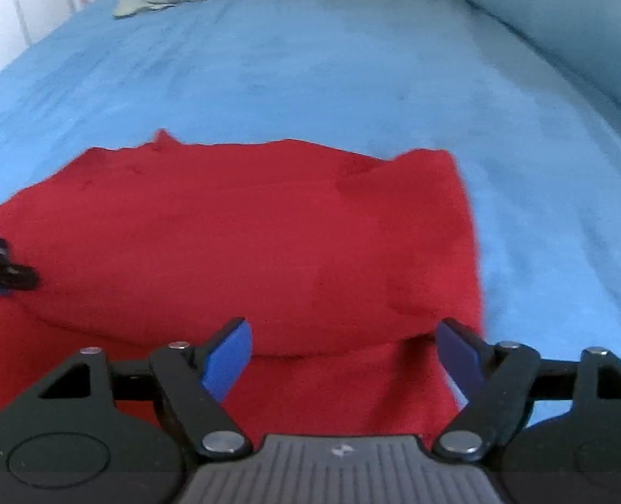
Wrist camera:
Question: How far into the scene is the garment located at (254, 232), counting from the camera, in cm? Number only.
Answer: 24

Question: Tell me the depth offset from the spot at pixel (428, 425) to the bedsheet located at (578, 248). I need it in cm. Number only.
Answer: 7

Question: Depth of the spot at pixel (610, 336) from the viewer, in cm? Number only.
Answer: 17

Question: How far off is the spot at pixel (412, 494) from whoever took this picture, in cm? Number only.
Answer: 5

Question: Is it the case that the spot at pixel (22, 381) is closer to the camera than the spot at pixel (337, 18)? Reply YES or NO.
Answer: YES

